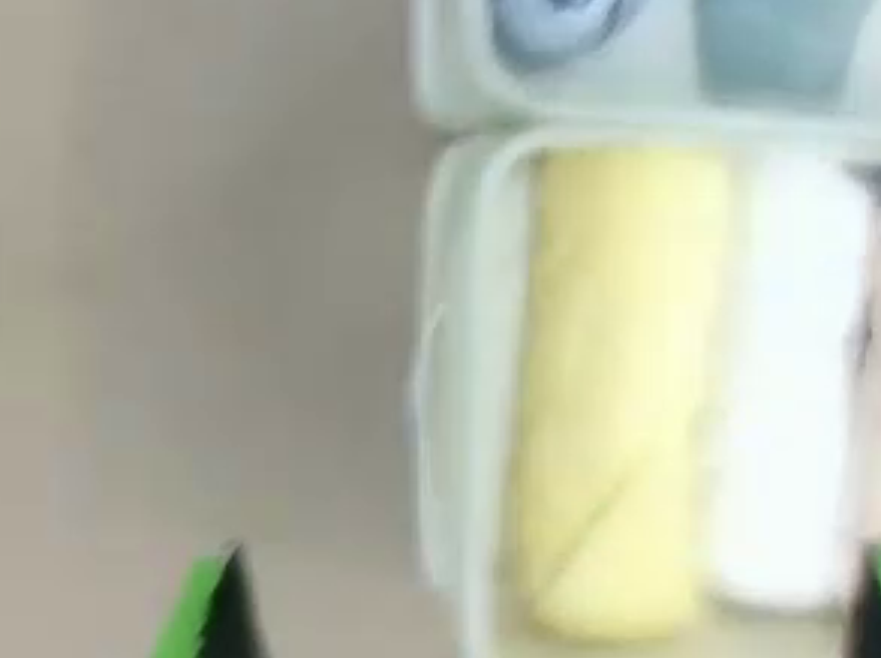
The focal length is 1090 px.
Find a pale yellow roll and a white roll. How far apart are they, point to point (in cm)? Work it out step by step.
Pale yellow roll: pixel (632, 223), depth ≈ 43.1 cm
White roll: pixel (786, 473), depth ≈ 45.4 cm
Gap across the image ≈ 12.6 cm
Depth gap = 45.4 − 43.1 = 2.3 cm
Straight-line distance = √(gap across the image² + depth gap²) = √(12.6² + 2.3²) = 12.8 cm
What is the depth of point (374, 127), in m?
0.483
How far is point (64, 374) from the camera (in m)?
0.466
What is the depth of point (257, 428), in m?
0.487
